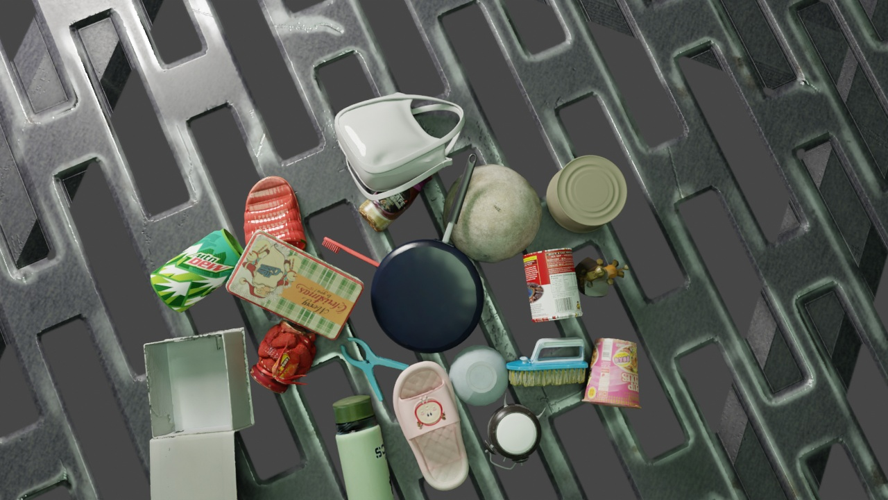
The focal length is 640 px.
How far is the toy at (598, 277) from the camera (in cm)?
112.0
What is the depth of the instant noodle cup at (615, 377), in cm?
108.9
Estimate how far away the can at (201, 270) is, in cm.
108.1
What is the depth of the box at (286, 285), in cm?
106.8
